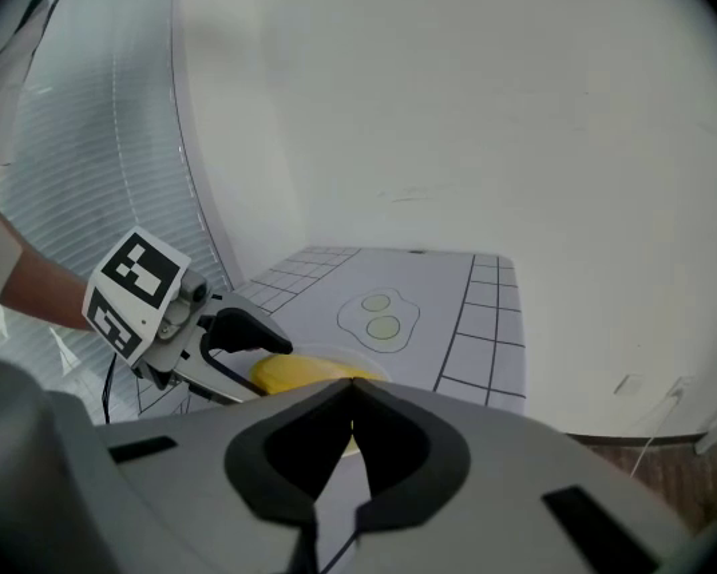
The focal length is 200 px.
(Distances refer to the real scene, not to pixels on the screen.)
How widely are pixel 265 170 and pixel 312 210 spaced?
0.615 feet

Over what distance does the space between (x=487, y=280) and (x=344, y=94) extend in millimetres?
518

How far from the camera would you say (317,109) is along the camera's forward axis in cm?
41.8

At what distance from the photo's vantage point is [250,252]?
51.7 cm

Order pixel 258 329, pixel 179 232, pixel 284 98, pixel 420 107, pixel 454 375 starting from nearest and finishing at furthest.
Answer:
pixel 454 375
pixel 258 329
pixel 420 107
pixel 179 232
pixel 284 98

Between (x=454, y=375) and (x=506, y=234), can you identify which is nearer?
(x=454, y=375)

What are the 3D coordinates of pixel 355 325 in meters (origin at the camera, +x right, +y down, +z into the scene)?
(-0.005, 0.056, 0.288)

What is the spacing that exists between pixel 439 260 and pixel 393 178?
0.700 ft

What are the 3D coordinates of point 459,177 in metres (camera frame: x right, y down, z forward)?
(0.205, -0.220, 0.353)

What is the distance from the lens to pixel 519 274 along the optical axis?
1.220 ft

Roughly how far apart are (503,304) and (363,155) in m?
0.43

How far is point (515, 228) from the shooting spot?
0.34 metres

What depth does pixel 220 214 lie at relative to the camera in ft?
1.41

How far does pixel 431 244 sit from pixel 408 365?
0.33 meters

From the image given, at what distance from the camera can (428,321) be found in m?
0.27

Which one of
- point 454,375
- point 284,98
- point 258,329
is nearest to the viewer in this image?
point 454,375

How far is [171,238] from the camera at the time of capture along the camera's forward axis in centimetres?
36.4

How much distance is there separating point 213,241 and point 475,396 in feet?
1.91

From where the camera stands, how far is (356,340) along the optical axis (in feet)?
0.86

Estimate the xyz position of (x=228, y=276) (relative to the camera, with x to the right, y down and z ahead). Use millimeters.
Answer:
(-341, -27, 472)

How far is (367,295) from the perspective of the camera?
0.35 meters

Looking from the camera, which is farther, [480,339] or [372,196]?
[372,196]

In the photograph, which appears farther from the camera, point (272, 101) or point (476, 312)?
point (272, 101)
